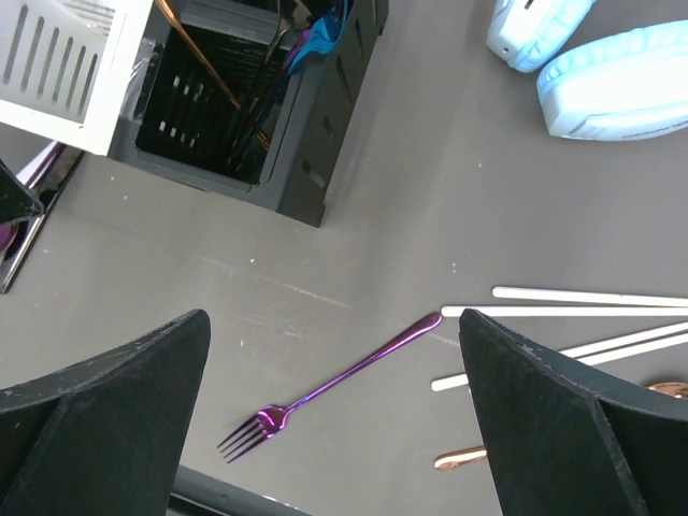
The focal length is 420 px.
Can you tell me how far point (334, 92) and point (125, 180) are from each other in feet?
0.732

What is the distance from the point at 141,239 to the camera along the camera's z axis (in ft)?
1.220

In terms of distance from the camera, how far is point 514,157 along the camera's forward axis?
33.8 centimetres

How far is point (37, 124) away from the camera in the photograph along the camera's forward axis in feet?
0.786

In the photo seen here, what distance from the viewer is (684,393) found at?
0.306 meters

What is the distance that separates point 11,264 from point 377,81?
1.207 ft

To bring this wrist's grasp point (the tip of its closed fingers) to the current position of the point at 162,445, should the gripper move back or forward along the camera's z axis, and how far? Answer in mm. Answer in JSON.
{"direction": "back", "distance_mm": 40}

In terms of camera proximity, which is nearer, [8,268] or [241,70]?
[241,70]

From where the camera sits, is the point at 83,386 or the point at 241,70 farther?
the point at 241,70

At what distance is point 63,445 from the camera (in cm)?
7.0

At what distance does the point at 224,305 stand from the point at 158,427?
10.40 inches

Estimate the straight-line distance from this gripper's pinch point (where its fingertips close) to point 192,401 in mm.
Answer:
53

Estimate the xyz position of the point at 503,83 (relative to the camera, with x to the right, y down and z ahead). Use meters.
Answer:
(0.129, -0.144, 0.338)

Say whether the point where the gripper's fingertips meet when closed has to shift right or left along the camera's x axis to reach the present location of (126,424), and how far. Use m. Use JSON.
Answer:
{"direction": "left", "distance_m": 0.044}

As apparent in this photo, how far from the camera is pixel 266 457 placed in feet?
1.192

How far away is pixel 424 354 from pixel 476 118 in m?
0.197

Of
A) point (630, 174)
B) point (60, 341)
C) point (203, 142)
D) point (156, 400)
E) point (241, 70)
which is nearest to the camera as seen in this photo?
point (156, 400)

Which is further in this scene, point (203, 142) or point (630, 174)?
point (630, 174)

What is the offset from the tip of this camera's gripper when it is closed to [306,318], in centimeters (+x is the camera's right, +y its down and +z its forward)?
(-2.8, 2.8, 20.8)

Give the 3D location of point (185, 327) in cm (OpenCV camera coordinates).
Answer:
(-4.7, 2.0, 12.6)

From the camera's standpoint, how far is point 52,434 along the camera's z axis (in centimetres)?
6.7

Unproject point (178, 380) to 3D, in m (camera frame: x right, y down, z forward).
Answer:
(-0.047, 0.034, 0.120)

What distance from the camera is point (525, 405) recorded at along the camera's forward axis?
0.097 meters

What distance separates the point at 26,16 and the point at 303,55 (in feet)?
0.557

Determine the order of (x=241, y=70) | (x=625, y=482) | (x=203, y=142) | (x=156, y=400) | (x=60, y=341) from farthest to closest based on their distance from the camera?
(x=60, y=341), (x=203, y=142), (x=241, y=70), (x=156, y=400), (x=625, y=482)

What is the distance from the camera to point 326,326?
14.01 inches

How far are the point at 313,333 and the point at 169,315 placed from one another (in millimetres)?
130
